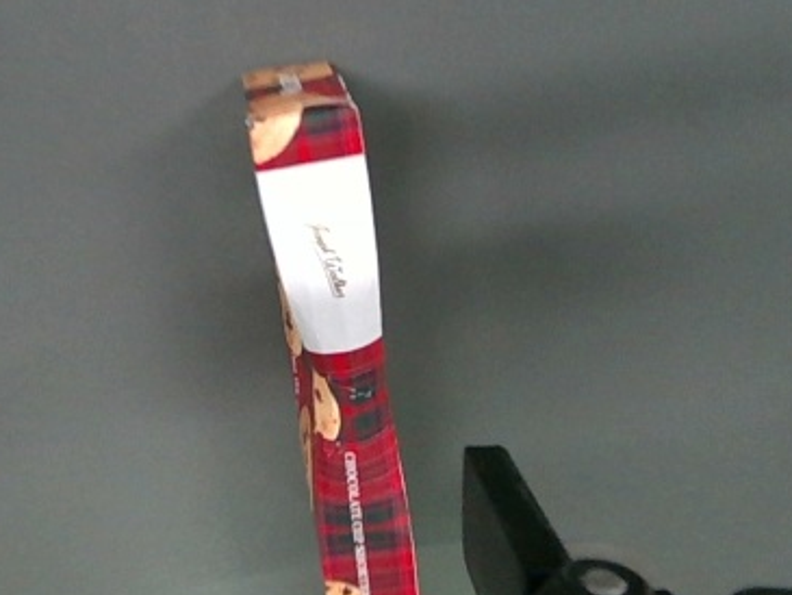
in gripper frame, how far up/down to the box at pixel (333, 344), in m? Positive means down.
0.030
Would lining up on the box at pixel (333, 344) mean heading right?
yes
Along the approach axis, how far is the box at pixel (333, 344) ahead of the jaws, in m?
0.139
